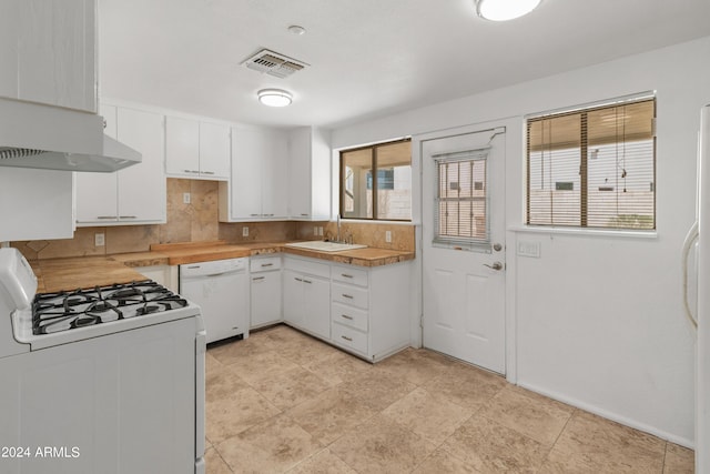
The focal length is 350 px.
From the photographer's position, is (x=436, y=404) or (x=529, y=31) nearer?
(x=529, y=31)

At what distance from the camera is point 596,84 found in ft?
7.49

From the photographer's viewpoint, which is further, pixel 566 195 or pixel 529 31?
pixel 566 195

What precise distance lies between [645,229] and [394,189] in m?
2.15

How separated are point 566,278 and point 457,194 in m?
1.10

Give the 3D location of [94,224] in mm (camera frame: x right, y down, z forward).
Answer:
(-2259, -106, 3021)

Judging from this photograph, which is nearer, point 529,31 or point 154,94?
point 529,31

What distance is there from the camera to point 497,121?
2.77 meters

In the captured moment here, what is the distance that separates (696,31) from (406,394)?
2.77m

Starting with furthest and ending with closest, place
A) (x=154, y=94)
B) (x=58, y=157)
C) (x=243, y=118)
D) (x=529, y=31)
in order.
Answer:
(x=243, y=118), (x=154, y=94), (x=529, y=31), (x=58, y=157)

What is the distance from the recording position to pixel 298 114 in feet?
11.6

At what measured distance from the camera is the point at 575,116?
2.46m

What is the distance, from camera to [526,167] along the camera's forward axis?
2682mm

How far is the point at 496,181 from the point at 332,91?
1.52 metres

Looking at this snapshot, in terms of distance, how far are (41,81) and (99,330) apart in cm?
90

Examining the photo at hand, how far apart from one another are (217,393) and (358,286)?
4.55 ft

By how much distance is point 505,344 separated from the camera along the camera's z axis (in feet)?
9.18

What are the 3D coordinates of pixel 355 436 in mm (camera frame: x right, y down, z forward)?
(3, 1198, 2088)

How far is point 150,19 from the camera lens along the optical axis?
176 centimetres

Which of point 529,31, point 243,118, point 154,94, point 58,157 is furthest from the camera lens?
point 243,118

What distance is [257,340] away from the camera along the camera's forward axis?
3.62m

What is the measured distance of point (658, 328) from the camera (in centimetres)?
209

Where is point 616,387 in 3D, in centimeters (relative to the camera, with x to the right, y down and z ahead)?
(169, 98, 225)
